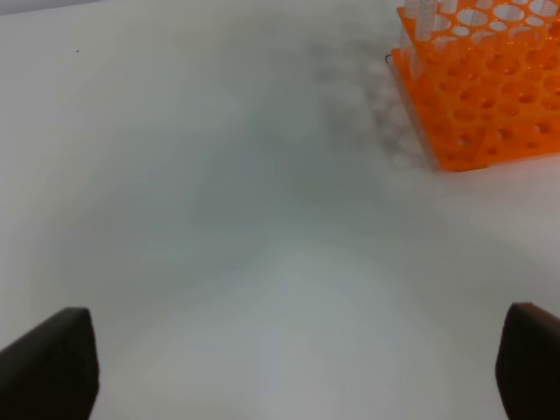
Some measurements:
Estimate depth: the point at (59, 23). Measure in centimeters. About 56.6 centimeters from the camera.
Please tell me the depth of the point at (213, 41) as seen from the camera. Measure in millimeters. 542 millimeters from the camera.
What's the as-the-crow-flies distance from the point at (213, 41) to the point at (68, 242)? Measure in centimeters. Looks like 26.1 centimeters.
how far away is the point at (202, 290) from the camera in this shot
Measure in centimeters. Approximately 36.5 centimeters.
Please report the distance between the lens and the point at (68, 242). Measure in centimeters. The point at (68, 242) sits about 39.2 centimeters away.
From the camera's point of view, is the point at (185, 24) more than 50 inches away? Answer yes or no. no
